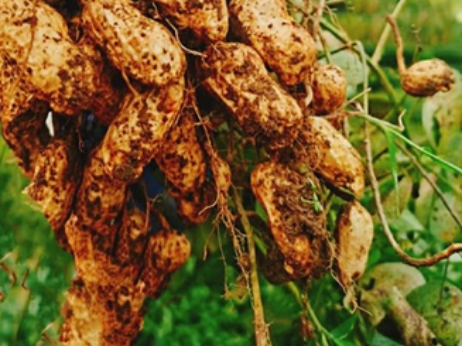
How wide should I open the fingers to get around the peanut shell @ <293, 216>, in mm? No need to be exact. 16 mm
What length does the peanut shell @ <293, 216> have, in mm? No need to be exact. 35 mm
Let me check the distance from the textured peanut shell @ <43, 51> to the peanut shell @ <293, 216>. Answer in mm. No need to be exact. 87 mm
